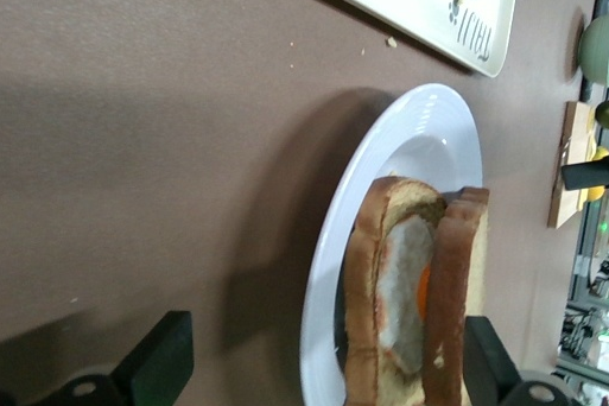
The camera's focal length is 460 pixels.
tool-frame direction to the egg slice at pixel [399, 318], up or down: down
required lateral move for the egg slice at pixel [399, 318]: right
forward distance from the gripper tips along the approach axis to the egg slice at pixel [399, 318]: 0.085 meters
